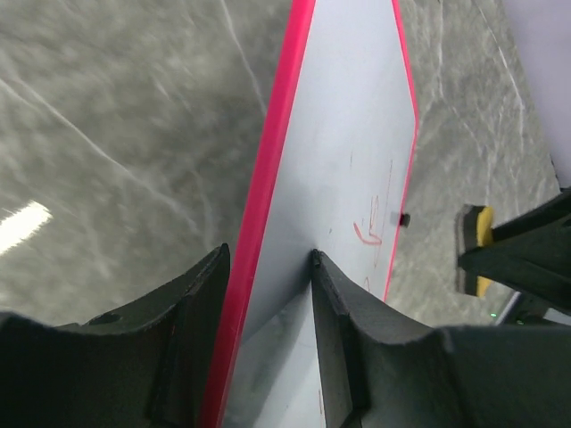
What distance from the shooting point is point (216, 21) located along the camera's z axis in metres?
0.28

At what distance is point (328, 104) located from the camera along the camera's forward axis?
14.6 cm

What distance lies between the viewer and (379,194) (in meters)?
0.24

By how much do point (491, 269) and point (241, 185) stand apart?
20.7 centimetres

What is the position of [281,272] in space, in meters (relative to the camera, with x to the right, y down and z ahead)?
(-0.001, 0.021, 0.130)

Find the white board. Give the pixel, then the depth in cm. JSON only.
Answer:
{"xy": [348, 134], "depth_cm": 17.1}

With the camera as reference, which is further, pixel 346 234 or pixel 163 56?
pixel 163 56

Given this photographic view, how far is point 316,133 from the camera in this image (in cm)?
13.8

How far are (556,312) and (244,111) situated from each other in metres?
0.55

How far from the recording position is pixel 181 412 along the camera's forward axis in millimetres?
81

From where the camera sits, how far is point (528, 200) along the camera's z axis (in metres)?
0.53

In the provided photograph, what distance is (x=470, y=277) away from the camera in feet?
0.91

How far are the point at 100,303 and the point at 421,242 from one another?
0.34 metres

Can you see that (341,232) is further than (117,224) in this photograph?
No

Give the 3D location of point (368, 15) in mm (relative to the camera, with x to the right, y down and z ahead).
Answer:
(42, -100, 172)

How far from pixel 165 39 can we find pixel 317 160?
0.619ft

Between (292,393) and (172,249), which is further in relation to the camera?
(172,249)

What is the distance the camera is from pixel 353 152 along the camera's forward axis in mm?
181
